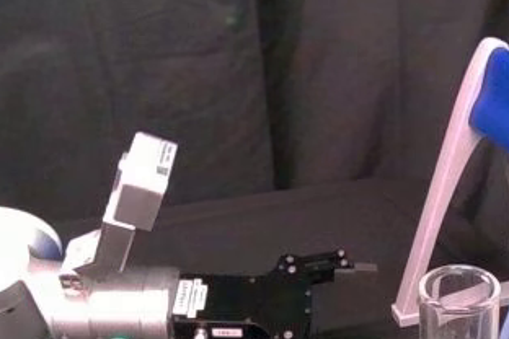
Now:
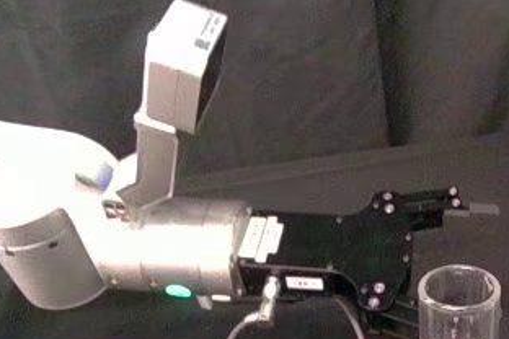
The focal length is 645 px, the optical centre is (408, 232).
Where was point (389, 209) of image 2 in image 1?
[291, 270]
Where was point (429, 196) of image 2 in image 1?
[323, 257]
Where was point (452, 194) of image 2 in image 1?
[341, 256]
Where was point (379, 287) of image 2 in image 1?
[288, 334]
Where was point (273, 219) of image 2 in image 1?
[198, 281]
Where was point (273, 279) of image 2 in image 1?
[201, 331]
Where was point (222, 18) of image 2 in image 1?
[174, 146]
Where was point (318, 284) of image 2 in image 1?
[238, 333]
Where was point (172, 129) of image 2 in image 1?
[132, 227]
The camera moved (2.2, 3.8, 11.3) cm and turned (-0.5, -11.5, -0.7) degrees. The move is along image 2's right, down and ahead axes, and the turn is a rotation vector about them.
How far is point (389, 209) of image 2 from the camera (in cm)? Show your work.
Match in image 1: (291, 270)
Lens distortion: small
Without the rotation = (291, 270) rotated by (0.5, 11.5, 0.7) degrees = (421, 263)
Disparity in y = 263 − 209 = 54 px
Pixels from centre = 263 − 232 = 31 px
Depth = (focal length × move down − pixels from centre × move ahead) ÷ disparity = (645 × 3.8 − 31 × 11.3) ÷ 54 = (2451 − 350.3) ÷ 54 = 2100.7 ÷ 54 = 38.9 cm
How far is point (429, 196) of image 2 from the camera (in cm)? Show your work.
Match in image 1: (323, 257)
Lens distortion: small
Without the rotation = (323, 257) rotated by (0.5, 11.5, 0.7) degrees = (453, 251)
Disparity in y = 251 − 196 = 55 px
Pixels from centre = 251 − 232 = 19 px
Depth = (focal length × move down − pixels from centre × move ahead) ÷ disparity = (645 × 3.8 − 19 × 11.3) ÷ 55 = (2451 − 214.7) ÷ 55 = 2236.3 ÷ 55 = 40.7 cm
